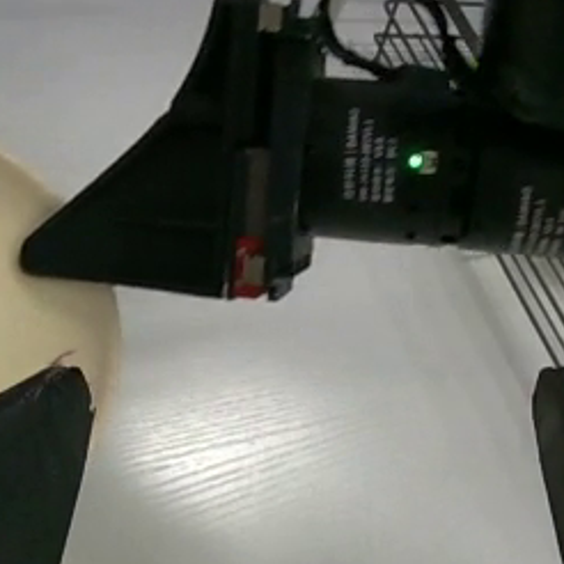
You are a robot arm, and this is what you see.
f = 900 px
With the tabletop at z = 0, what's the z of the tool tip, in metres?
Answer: 0.259 m.
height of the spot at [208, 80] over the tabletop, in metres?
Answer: 0.190 m.
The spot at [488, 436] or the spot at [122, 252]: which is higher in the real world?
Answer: The spot at [122, 252].
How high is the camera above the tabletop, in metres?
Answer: 0.378 m.
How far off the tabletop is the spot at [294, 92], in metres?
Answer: 0.209 m.
